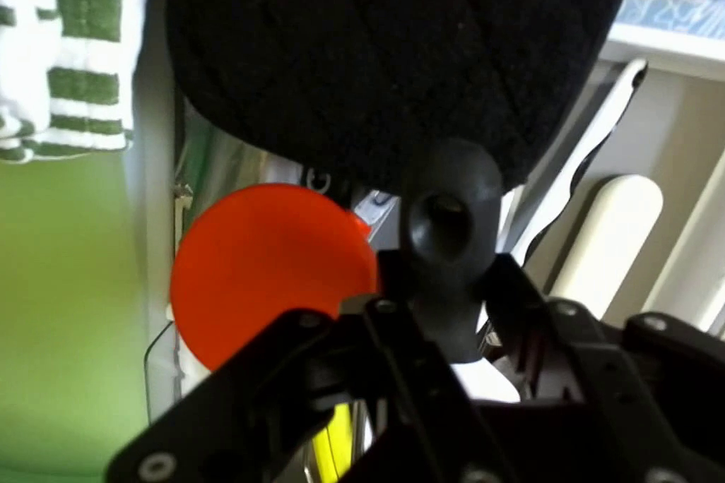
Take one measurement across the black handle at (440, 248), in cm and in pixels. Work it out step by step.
Physical size ≈ 2.8 cm
Endpoints: (400, 243), (494, 255)
Size in pixels = sqrt((494 - 400)^2 + (255 - 243)^2) = 95 px
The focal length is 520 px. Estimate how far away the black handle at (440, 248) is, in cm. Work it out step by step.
Distance from the camera = focal length * physical size / size in pixels = 520 * 2.8 / 95 = 15.3 cm
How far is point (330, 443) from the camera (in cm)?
34.1
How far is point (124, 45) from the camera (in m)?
0.20
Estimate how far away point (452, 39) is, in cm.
18.4
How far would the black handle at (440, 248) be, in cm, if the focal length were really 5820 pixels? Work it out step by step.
Distance from the camera = focal length * physical size / size in pixels = 5820 * 2.8 / 95 = 171.5 cm
